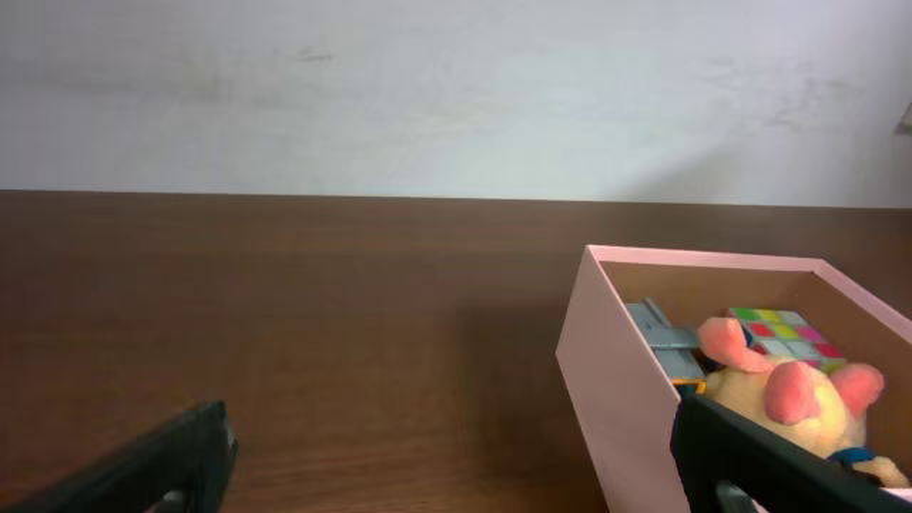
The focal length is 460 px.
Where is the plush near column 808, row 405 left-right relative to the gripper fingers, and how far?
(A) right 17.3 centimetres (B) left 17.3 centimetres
(A) right 17.3 centimetres
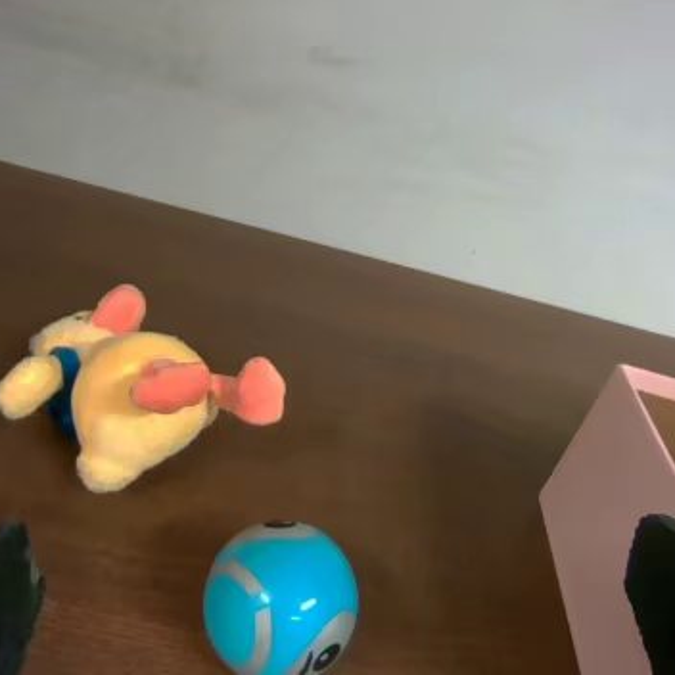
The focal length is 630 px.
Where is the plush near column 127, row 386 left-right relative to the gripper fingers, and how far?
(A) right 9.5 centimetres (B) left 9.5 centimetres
(B) left 9.5 centimetres
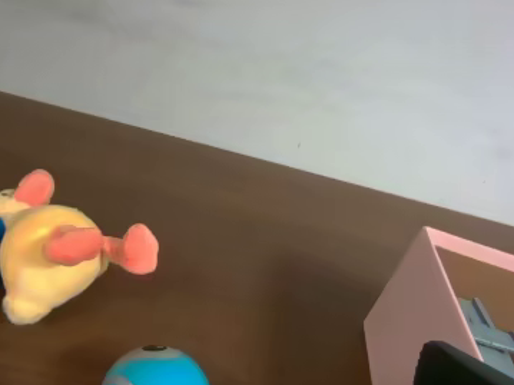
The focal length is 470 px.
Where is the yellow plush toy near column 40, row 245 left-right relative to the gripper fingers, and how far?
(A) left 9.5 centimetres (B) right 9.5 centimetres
(A) left 9.5 centimetres
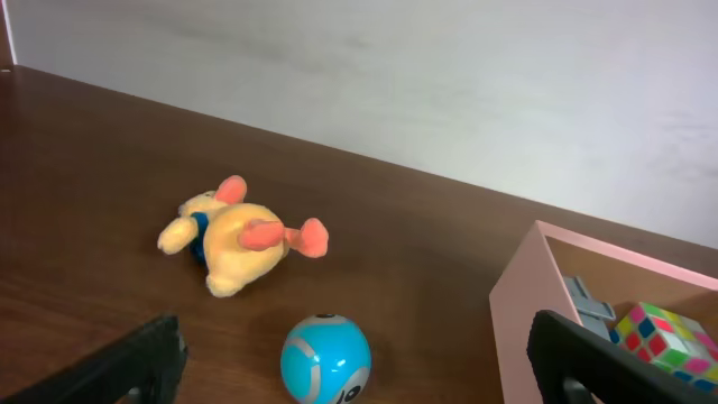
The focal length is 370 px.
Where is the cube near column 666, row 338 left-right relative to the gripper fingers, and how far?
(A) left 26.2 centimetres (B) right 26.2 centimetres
(B) right 26.2 centimetres
